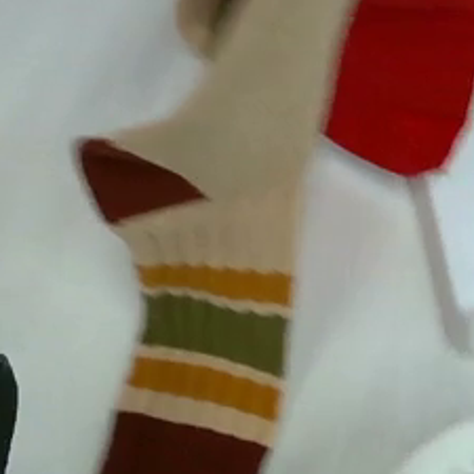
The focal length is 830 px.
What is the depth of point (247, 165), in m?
0.29
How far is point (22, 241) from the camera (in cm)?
41.2
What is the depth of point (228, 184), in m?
0.30
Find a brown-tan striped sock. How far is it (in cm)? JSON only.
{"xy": [196, 190], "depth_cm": 29.8}
